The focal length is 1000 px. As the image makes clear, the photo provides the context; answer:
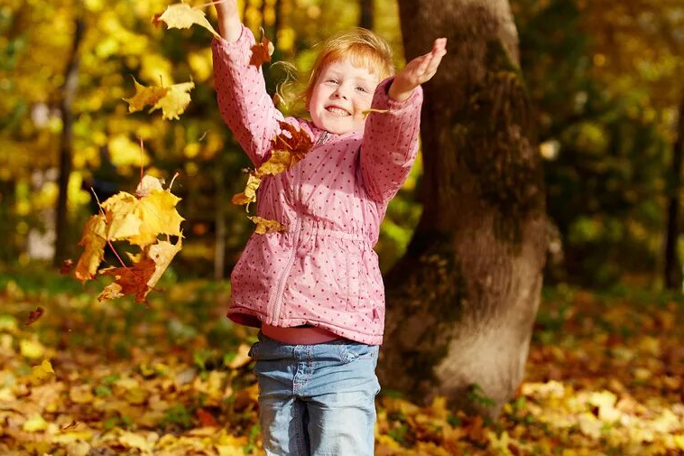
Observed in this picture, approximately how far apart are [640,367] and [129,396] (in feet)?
11.3

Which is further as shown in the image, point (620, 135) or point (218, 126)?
point (620, 135)

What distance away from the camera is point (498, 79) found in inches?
193

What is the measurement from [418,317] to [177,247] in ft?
7.99

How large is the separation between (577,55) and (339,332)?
47.8ft

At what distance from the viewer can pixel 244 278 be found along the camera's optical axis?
2726 millimetres

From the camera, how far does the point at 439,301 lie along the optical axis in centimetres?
491

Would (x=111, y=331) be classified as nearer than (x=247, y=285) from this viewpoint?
No

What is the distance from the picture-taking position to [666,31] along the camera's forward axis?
17787 millimetres

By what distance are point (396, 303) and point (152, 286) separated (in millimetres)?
2421

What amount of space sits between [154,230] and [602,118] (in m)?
16.9

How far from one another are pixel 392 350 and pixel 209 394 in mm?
910

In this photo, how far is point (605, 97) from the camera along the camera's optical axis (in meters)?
18.9

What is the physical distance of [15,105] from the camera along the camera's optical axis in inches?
603

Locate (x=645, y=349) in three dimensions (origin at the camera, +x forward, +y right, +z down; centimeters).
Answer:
(713, 215, 86)

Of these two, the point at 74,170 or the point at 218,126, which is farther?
the point at 74,170

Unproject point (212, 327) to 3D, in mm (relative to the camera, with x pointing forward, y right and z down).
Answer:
(6785, -878, 671)

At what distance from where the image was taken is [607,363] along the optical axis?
22.1 feet

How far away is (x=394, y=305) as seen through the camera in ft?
16.4

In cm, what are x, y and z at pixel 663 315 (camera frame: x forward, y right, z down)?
(853, 273, 74)

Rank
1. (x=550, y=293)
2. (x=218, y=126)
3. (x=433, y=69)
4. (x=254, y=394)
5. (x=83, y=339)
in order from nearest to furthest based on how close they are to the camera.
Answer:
(x=433, y=69) < (x=254, y=394) < (x=83, y=339) < (x=550, y=293) < (x=218, y=126)

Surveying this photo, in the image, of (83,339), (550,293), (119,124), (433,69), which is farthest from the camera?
(119,124)

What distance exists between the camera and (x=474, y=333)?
4880 millimetres
